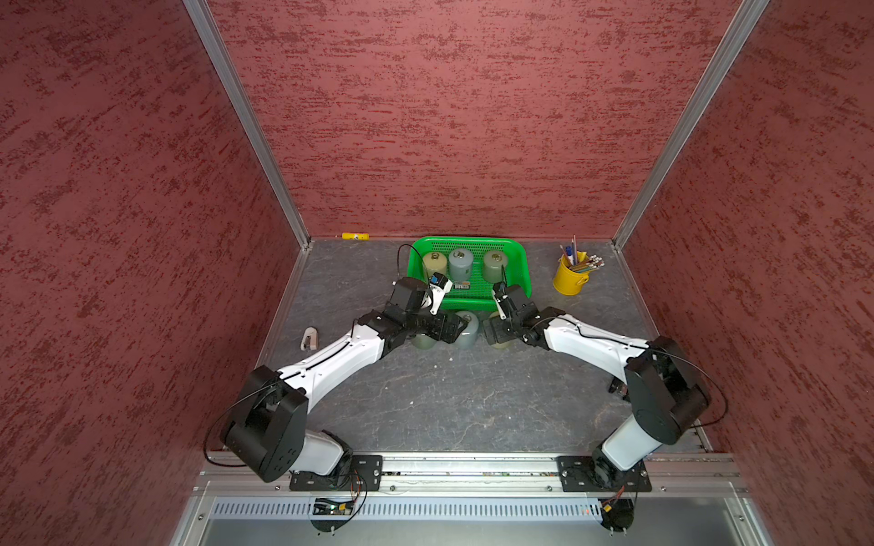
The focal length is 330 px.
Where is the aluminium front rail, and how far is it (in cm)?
(413, 486), 74.6 cm
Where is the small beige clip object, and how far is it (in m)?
(310, 335), 0.960 m
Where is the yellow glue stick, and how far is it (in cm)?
(358, 236), 124.7 cm
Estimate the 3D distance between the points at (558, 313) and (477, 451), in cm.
40.0
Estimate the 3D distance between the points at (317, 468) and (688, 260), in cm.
103.3
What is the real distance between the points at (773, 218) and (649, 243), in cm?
42.1
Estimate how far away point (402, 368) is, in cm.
91.8
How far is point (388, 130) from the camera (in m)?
0.94
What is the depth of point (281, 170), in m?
1.04
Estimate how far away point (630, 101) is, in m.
0.88
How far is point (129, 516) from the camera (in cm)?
58.8
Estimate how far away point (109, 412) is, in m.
0.55
